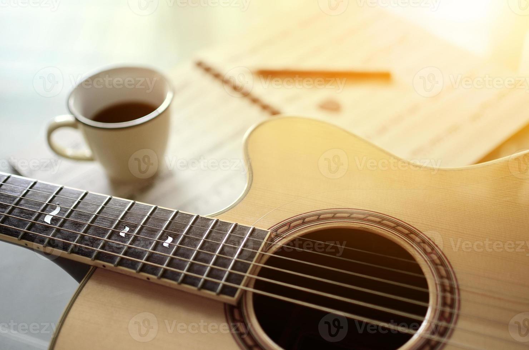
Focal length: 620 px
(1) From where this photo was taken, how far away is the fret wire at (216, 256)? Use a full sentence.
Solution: Looking through the camera, the fret wire at (216, 256) is about 40.7 cm away.
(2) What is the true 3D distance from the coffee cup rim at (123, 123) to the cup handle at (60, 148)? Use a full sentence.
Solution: The Euclidean distance from the coffee cup rim at (123, 123) to the cup handle at (60, 148) measures 7.1 cm.
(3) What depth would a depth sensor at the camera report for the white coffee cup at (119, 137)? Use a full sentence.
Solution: As far as I can tell, the white coffee cup at (119, 137) is 47.1 cm from the camera.
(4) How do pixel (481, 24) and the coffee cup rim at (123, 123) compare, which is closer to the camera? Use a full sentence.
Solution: Of pixel (481, 24) and the coffee cup rim at (123, 123), nearest the camera position is the coffee cup rim at (123, 123).
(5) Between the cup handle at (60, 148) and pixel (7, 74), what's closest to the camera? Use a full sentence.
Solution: Between the cup handle at (60, 148) and pixel (7, 74), the one closer to the camera is the cup handle at (60, 148).
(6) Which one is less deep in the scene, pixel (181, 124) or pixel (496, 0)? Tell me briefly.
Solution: Depth-wise, of pixel (181, 124) and pixel (496, 0), the nearer is pixel (181, 124).
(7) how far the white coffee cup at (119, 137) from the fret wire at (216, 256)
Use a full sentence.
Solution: The white coffee cup at (119, 137) and the fret wire at (216, 256) are 13.1 cm apart.
